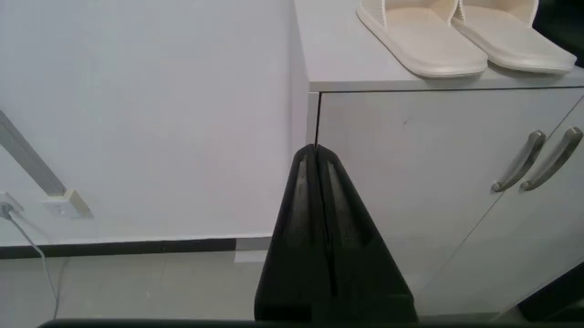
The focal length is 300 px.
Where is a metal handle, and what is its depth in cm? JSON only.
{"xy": [526, 158], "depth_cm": 27.2}
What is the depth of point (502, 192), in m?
0.325
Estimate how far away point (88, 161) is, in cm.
57.5
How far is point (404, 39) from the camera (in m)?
0.232
